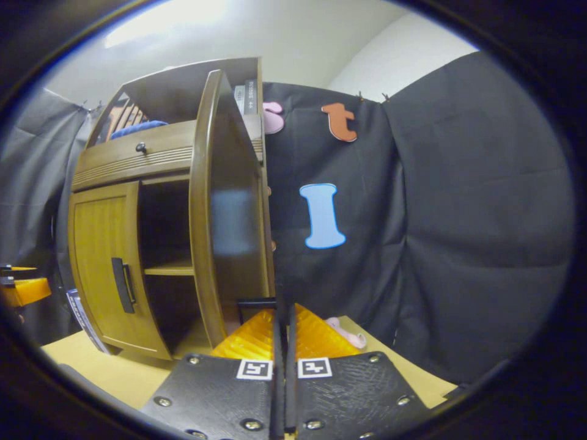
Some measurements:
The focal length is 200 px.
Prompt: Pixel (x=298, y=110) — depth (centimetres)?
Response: 84.1

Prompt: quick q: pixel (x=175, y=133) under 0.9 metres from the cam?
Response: yes

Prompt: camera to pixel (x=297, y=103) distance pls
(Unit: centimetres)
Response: 84.9

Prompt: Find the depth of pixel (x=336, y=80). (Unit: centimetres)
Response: 163.2

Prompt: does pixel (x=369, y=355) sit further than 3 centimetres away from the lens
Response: yes

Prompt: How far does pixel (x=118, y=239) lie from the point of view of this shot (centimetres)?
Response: 30.8

